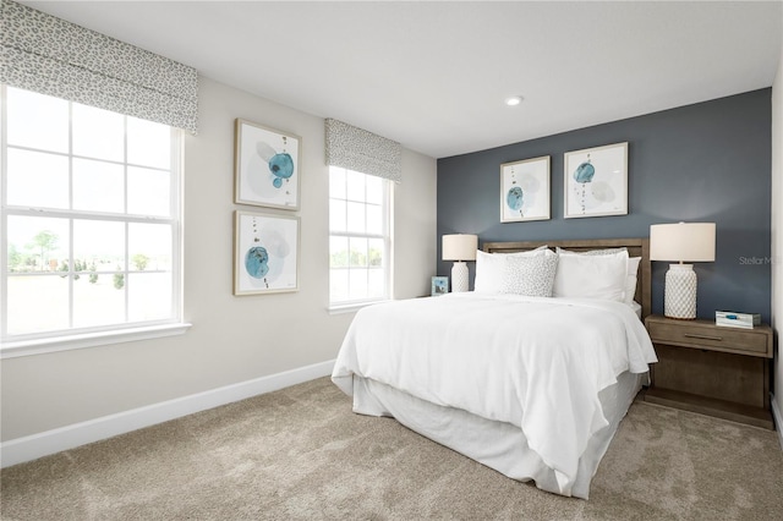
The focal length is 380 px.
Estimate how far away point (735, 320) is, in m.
2.732
